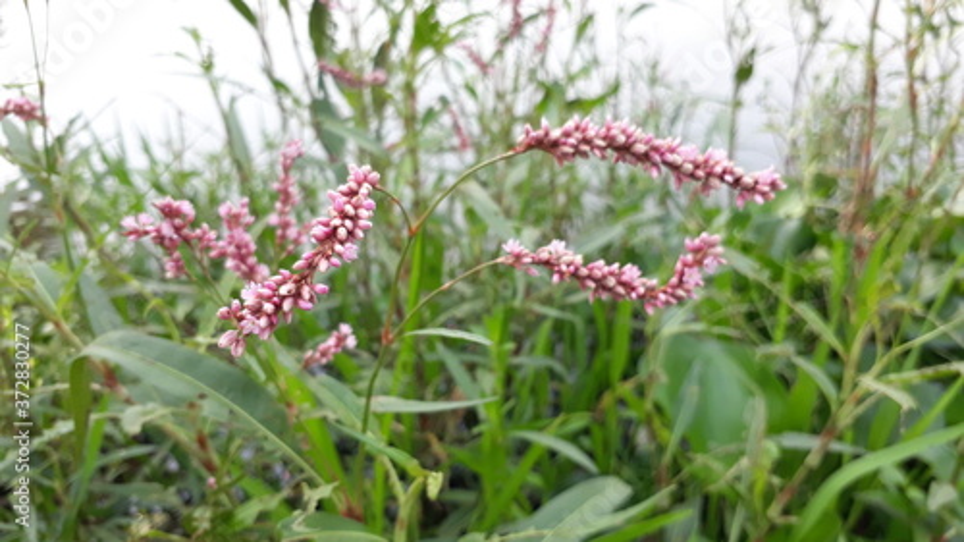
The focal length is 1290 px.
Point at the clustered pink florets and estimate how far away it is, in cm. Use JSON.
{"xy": [650, 157], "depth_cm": 30.3}
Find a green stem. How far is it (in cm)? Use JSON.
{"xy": [457, 184], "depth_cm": 30.1}
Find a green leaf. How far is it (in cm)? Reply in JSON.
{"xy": [197, 384], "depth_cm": 31.7}
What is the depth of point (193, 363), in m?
0.33
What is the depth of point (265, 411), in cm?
32.8
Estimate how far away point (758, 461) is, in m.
0.38
